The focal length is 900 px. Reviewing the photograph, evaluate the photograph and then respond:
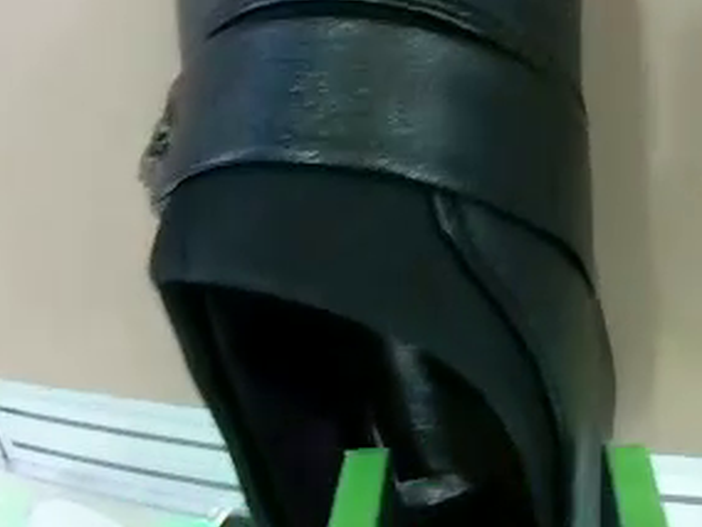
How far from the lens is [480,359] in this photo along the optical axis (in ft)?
0.400

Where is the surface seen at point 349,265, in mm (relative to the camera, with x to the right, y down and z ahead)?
(0, 0, 116)

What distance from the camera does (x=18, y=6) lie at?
0.243 m

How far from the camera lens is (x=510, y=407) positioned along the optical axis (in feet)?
0.414

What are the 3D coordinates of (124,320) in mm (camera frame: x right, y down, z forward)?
(-73, 18, 284)

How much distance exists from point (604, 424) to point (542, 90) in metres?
0.059

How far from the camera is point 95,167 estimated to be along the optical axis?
0.847 ft

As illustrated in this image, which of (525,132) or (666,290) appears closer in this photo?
(525,132)

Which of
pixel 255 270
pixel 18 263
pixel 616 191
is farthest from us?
pixel 18 263

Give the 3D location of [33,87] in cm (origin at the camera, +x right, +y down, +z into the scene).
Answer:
(-9.6, -5.1, 25.5)

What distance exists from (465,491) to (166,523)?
0.444 meters

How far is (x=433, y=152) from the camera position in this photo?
0.120m

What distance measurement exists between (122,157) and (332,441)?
0.124 metres

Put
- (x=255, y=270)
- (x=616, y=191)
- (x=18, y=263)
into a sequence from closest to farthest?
(x=255, y=270) → (x=616, y=191) → (x=18, y=263)

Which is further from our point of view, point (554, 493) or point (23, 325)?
point (23, 325)

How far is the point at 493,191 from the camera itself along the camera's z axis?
12.3 centimetres

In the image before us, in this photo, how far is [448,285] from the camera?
4.69 inches

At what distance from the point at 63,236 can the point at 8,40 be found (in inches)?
2.52

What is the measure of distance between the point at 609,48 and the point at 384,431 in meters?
0.094

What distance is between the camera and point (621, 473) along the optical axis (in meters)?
0.131

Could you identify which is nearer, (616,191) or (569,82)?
(569,82)

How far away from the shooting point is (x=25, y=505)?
24.34 inches

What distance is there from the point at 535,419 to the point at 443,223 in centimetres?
3.4
